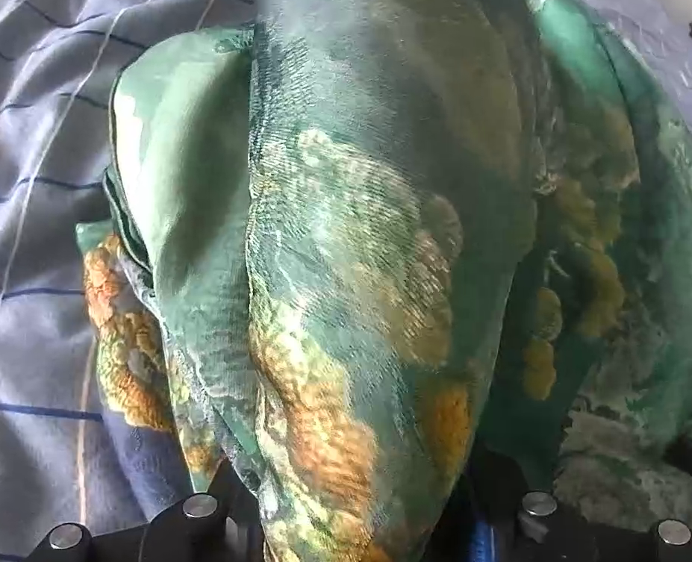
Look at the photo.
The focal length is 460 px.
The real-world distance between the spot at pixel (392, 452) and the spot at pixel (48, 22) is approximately 303 millimeters.
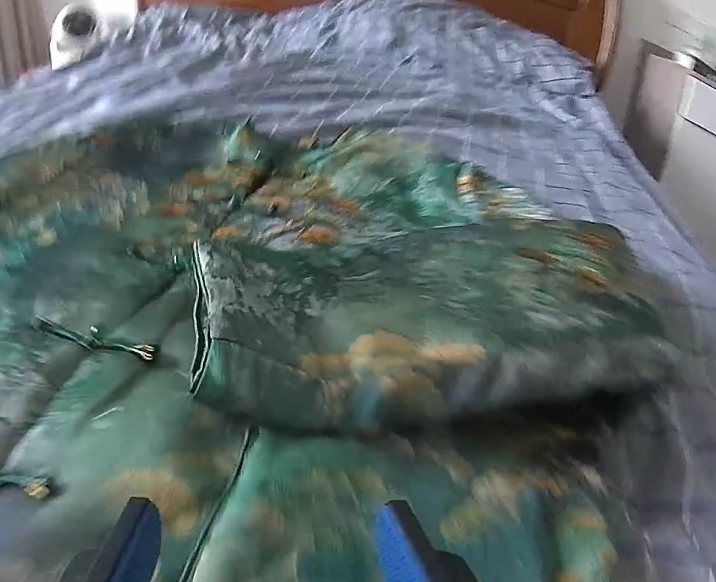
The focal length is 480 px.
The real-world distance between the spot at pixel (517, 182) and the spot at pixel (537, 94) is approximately 714 millimeters.
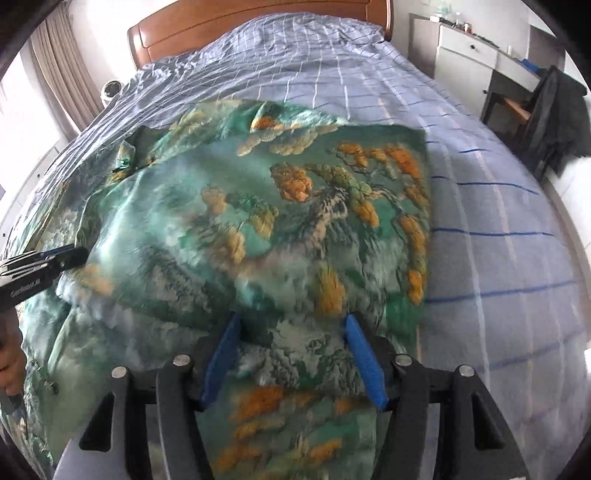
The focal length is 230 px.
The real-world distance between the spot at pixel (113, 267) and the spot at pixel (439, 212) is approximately 246 millimeters.
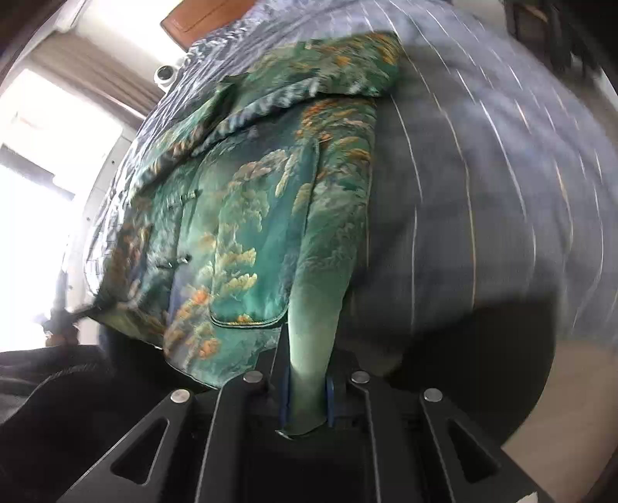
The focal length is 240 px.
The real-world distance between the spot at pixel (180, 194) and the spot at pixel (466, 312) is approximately 346 millimeters.
